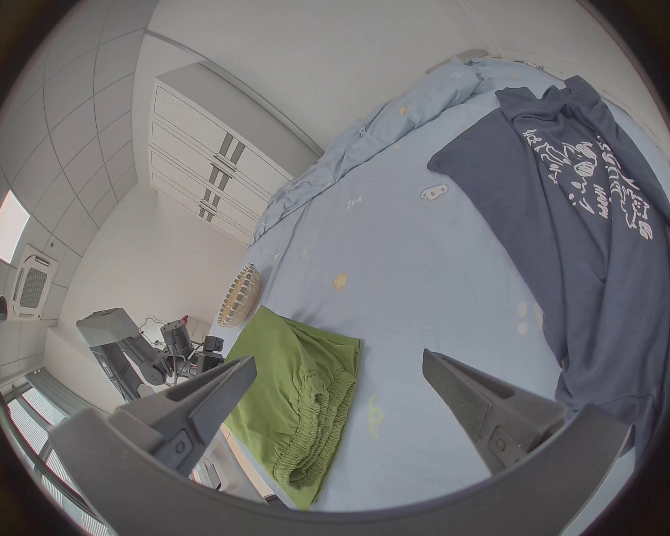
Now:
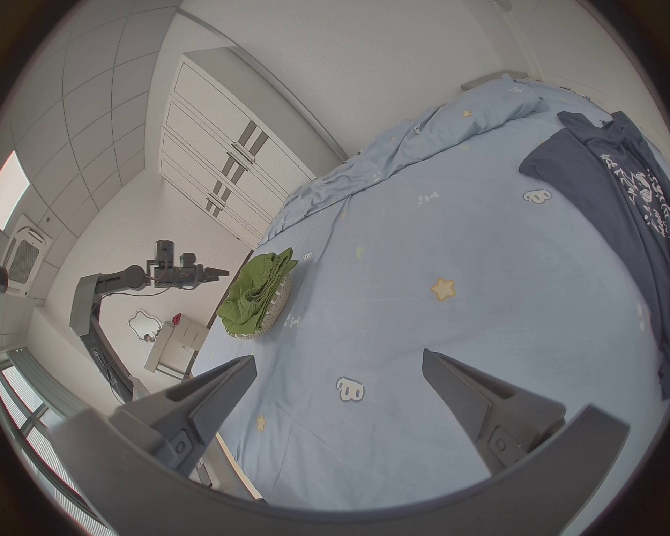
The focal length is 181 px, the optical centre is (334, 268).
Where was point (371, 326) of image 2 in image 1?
[299, 310]
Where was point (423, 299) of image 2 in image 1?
[328, 289]
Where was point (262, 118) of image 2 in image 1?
[237, 129]
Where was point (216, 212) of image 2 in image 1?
[209, 217]
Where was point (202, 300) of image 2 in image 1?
[205, 301]
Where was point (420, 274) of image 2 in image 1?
[331, 270]
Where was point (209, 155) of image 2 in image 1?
[195, 166]
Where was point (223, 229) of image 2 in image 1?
[218, 232]
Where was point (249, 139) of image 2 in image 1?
[228, 149]
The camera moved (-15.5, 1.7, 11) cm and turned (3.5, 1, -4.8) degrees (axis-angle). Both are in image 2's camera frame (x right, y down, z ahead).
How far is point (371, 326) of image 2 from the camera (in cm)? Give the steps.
Match in image 1: (299, 310)
Lens distortion: small
With the camera's turn undone = (299, 310) rotated by (-3.5, -1, 4.8) degrees = (291, 319)
Shift in x = 291 - 371 = -80 px
Pixels from centre = 291 - 334 = -43 px
Depth = (focal length * move right - pixels from centre * move ahead) / shift = (181 * (-15.5) - (-43) * 11) / (-80) = (-2805.5 - (-473)) / (-80) = -2332.5 / (-80) = 29.2 cm
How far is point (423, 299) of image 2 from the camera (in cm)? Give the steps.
Match in image 1: (328, 289)
Lens distortion: too large to triangulate
Depth by eye ≈ 24.9 cm
